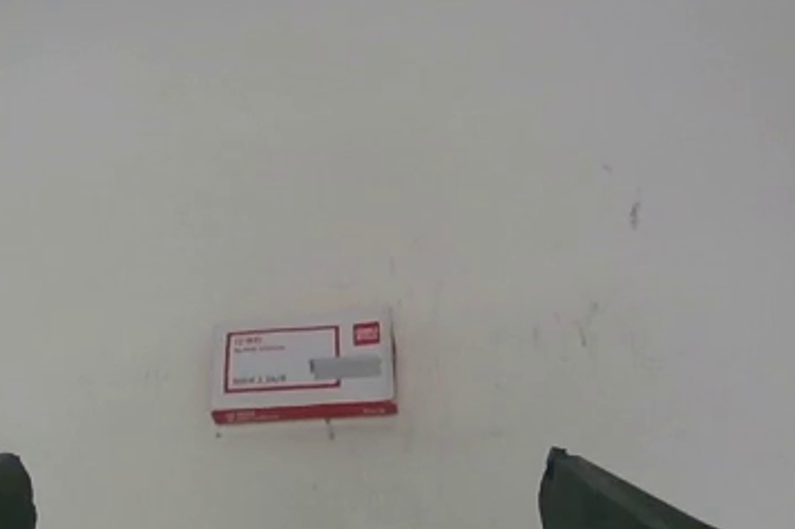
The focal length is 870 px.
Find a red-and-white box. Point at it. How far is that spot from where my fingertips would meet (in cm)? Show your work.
Where the fingertips would meet: pixel (287, 473), depth ≈ 14.9 cm
Red-and-white box: pixel (329, 364), depth ≈ 32.0 cm
Forward = object depth − fingertip depth = 32.0 − 14.9 = 17.1 cm
Right of the fingertips ≈ 1.4 cm
Down from the fingertips ≈ -2.0 cm
Straight-line distance = √(forward² + right² + down²) = √(17.1² + 1.4² + (-2.0)²) = 17.3 cm
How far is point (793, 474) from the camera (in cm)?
28.8
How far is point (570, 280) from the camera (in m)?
0.337
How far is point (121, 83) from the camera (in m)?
0.425
